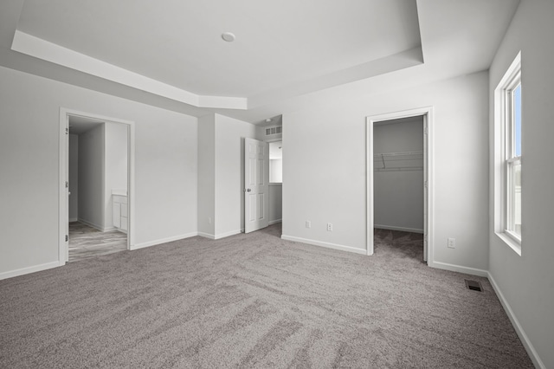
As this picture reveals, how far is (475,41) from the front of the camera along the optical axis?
2252 mm

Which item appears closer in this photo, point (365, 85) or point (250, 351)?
point (250, 351)

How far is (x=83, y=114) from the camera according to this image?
340 centimetres

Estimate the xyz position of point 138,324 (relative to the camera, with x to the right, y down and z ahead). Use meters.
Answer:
(-1.08, 1.08, 1.90)

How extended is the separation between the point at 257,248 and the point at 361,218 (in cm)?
171

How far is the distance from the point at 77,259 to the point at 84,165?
410 cm

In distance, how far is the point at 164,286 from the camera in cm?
259

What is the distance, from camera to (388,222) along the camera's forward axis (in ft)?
18.5

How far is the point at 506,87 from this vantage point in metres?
2.38

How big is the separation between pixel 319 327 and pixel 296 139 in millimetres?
3164

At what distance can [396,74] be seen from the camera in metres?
2.99

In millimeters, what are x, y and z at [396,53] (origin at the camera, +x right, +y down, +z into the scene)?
(1409, -1552, 2902)

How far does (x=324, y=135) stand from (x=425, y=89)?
151 cm

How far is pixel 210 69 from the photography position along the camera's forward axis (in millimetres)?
3275

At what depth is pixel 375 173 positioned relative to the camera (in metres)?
5.91

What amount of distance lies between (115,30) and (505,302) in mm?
4347

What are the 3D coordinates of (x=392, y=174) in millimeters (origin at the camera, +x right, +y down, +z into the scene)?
(2661, -229, 5645)

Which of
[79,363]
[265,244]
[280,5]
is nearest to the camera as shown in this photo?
[79,363]

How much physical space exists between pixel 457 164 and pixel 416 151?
7.89ft

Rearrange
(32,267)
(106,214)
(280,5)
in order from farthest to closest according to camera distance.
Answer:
(106,214) → (32,267) → (280,5)

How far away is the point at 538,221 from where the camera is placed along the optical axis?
4.85 ft

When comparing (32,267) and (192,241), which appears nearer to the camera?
(32,267)

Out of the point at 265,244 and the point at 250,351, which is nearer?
the point at 250,351
